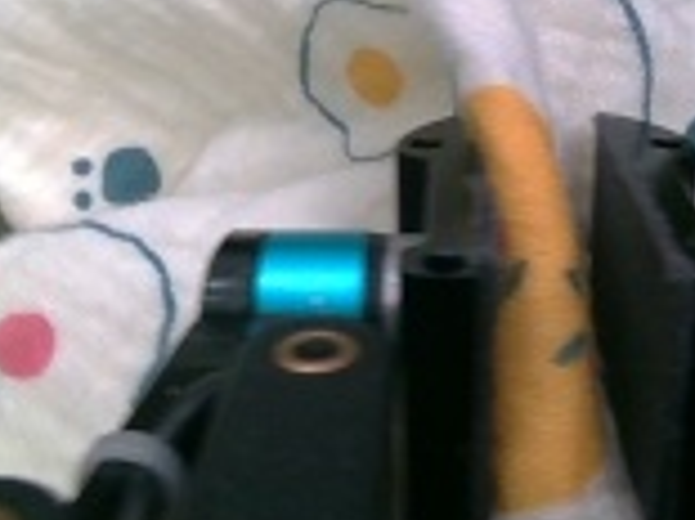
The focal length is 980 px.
How far does point (159, 96) lie from the point of view of this shot?
A) 0.65 m
B) 0.17 m
C) 0.33 m
=> B) 0.17 m
How much distance lies between point (378, 293) and point (15, 51), point to point?
A) 0.11 m
B) 0.07 m
C) 0.04 m
=> A) 0.11 m
Which is the closer of the two, point (168, 123) or point (419, 284)?
A) point (168, 123)
B) point (419, 284)
=> B) point (419, 284)
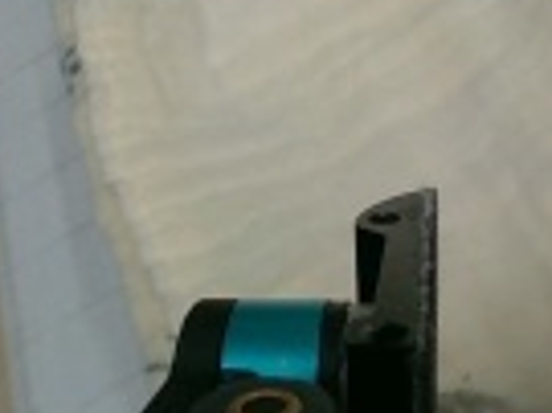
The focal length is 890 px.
How far does point (300, 284) lie from the point of view of this shot?
A) 0.62 m
B) 0.15 m
C) 0.31 m
=> B) 0.15 m
How much distance lies between point (210, 316) and point (210, 255), point to point?
A) 0.08 m
B) 0.13 m
=> A) 0.08 m
Which is the closer of the two, point (541, 145) or point (419, 320)?
A) point (419, 320)
B) point (541, 145)
=> A) point (419, 320)
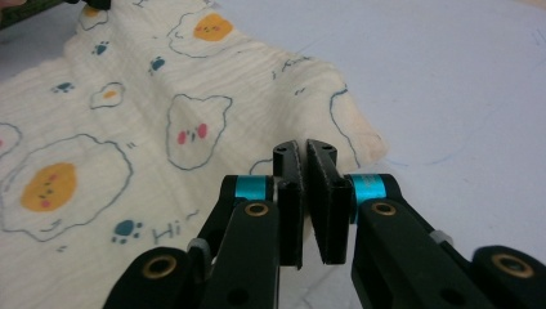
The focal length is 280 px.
How far does point (386, 25) lie from the point of view of this shot?
A) 0.39 m
B) 0.23 m
=> B) 0.23 m
How much distance lies between point (74, 18) and point (404, 263), point to point?
A) 0.66 m
B) 0.38 m
=> B) 0.38 m
Which is the closer of the two, point (74, 18) or point (478, 138)?
A) point (74, 18)
B) point (478, 138)
=> B) point (478, 138)
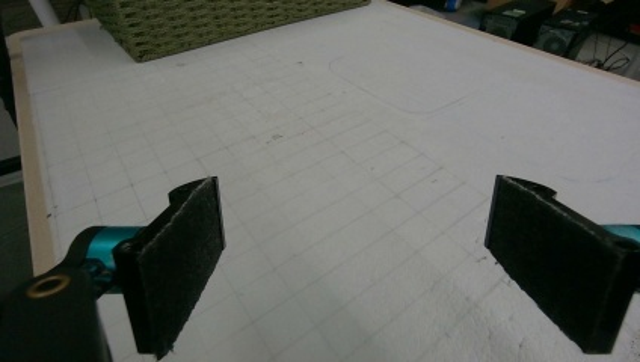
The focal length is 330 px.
How far does point (189, 216) lie from the point of view of this shot?
A) 0.12 m
B) 0.08 m
=> B) 0.08 m
How much distance lies between point (144, 222) and point (387, 337), point to point?
A) 0.16 m
B) 0.62 m
C) 0.31 m
=> A) 0.16 m
Which is the closer of the two, point (43, 201) or point (544, 139)?
A) point (544, 139)
B) point (43, 201)
=> B) point (43, 201)
